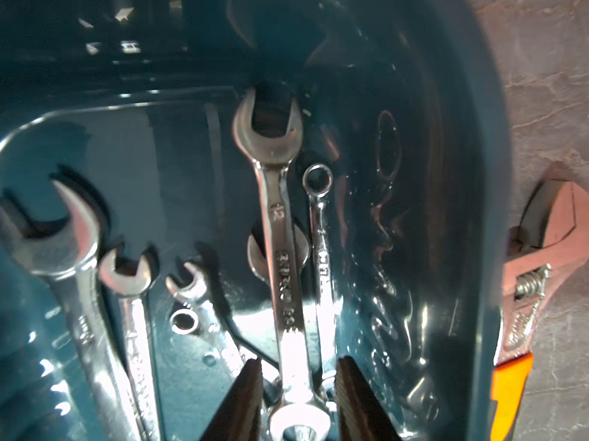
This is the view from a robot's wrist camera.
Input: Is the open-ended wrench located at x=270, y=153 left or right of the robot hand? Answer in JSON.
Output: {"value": "left"}
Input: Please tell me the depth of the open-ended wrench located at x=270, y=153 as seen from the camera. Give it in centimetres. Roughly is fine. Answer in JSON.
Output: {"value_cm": 9}
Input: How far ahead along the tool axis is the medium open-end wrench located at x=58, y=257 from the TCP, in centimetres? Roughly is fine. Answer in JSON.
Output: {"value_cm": 2}
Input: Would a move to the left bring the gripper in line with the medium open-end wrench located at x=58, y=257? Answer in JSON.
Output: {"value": true}
